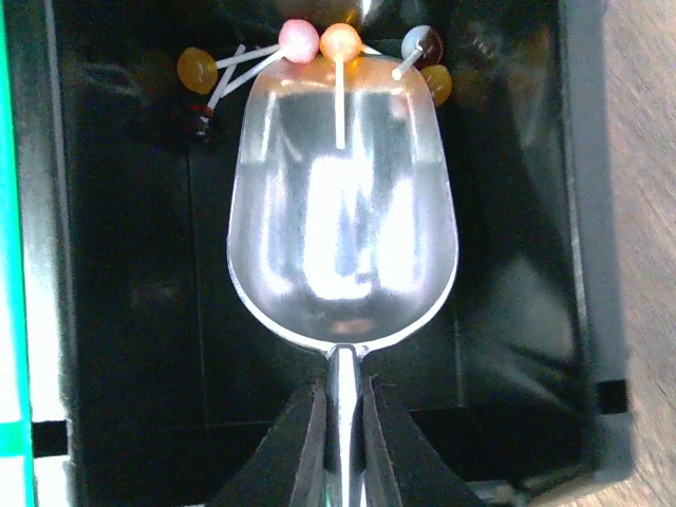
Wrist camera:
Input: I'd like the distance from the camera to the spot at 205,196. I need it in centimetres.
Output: 15 centimetres.
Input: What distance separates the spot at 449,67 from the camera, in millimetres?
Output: 147 millimetres.
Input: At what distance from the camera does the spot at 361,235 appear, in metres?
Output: 0.11 metres.
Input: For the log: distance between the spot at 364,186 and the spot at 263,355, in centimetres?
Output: 8 centimetres.
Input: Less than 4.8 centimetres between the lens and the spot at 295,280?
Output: No.
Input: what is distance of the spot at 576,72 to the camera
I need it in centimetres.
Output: 9 centimetres.
